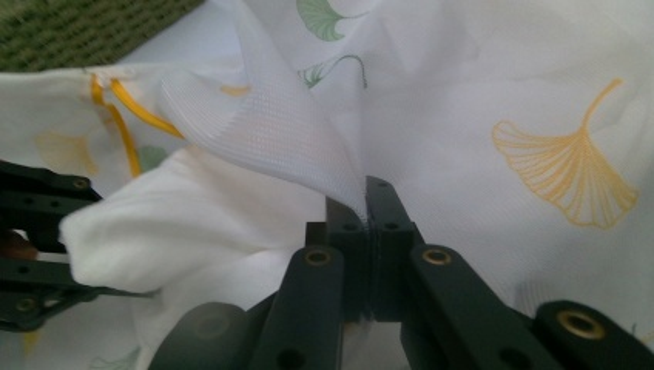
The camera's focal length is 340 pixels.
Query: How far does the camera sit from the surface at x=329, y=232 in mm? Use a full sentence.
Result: The estimated depth of the surface at x=329, y=232 from the camera is 80 millimetres.
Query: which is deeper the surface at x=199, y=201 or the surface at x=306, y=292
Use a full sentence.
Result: Of the surface at x=199, y=201 and the surface at x=306, y=292, the more remote from the camera is the surface at x=199, y=201.
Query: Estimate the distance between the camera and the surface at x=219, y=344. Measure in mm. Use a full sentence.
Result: The surface at x=219, y=344 lies at roughly 51 millimetres from the camera.
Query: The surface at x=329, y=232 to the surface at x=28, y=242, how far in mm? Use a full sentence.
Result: The real-world distance between the surface at x=329, y=232 and the surface at x=28, y=242 is approximately 183 millimetres.
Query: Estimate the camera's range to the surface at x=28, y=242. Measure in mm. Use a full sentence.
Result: In camera coordinates, the surface at x=28, y=242 has a depth of 174 millimetres.
